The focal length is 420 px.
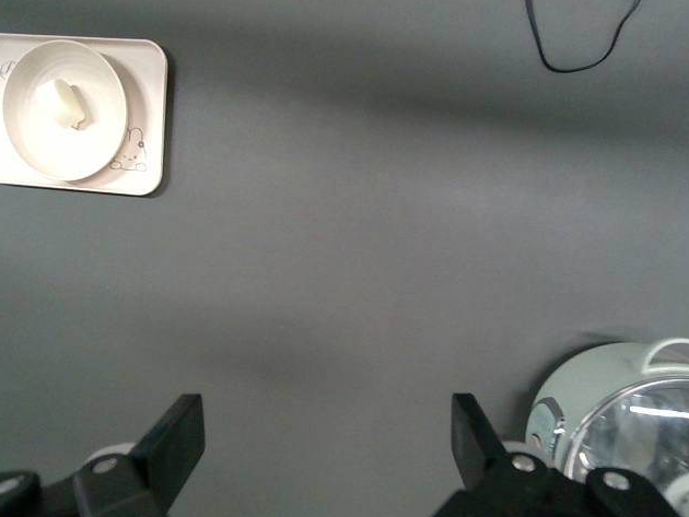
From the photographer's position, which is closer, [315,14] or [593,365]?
[593,365]

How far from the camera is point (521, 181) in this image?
0.555 metres

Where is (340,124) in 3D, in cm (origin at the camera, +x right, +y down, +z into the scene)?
(-0.5, -18.5, 58.3)

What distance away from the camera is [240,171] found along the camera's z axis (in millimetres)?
609

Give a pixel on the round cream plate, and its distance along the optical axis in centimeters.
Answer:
(38, 148), 64.8 centimeters

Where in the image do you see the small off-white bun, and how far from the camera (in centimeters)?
(66, 105), 60.2 centimeters

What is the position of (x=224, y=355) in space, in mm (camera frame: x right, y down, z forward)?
(-180, 146, 636)

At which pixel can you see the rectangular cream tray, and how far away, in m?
[144, 78], 0.616 m

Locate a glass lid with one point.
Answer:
(622, 410)

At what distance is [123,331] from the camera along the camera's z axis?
2.154 ft

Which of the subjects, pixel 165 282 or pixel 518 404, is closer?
pixel 518 404

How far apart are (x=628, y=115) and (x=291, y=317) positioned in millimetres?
520

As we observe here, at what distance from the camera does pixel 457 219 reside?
0.571m

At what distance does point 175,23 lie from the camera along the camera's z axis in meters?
0.605

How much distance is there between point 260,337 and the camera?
0.625 m

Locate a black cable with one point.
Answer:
(584,68)

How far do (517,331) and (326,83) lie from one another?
429mm

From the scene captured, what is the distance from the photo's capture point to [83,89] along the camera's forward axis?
0.630 m

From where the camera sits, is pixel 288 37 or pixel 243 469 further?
pixel 243 469

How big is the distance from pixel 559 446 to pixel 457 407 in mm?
408

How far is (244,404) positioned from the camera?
63.8cm

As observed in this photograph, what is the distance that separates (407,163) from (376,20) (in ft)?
0.643
